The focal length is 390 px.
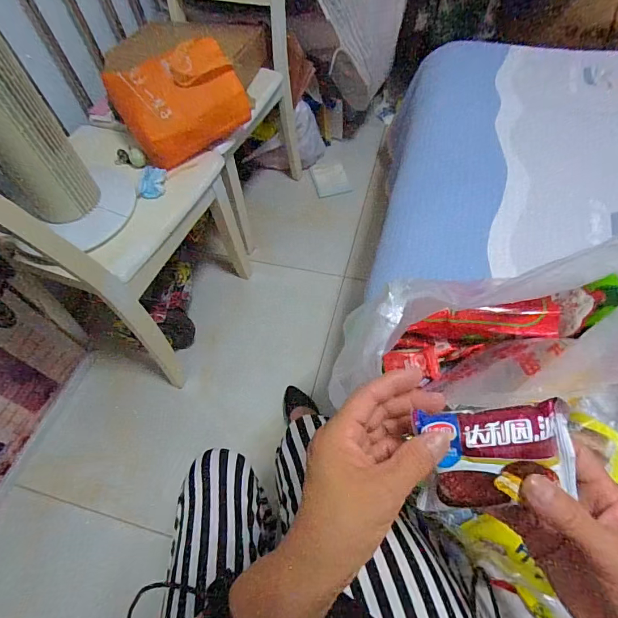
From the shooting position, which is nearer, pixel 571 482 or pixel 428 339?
pixel 571 482

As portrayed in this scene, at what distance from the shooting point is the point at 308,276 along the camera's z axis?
132.0 centimetres

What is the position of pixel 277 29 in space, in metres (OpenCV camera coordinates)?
(-0.086, -0.765, 1.071)

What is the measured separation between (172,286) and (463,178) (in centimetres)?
73.1

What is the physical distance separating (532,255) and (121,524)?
3.691ft

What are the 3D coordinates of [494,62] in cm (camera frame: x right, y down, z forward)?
(46.6, -61.9, 98.3)

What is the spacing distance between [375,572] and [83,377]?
95.3 cm

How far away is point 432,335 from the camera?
54.5cm

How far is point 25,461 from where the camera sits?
0.976m

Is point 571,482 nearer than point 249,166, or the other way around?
point 571,482

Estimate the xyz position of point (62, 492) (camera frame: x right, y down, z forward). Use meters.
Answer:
(-0.621, 0.462, 0.986)

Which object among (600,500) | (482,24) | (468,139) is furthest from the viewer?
(482,24)

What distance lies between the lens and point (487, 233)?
0.710 meters

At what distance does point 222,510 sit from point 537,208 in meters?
0.728

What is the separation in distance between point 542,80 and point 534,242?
519mm

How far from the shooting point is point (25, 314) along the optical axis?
2.968 feet

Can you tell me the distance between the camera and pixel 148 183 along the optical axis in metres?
0.856

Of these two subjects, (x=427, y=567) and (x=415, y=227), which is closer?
(x=427, y=567)

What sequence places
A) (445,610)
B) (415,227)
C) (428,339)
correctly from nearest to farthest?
(445,610), (428,339), (415,227)

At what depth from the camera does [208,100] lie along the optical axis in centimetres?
87.0

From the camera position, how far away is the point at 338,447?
250mm

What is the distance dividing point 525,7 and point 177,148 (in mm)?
1069

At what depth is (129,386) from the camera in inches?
40.29
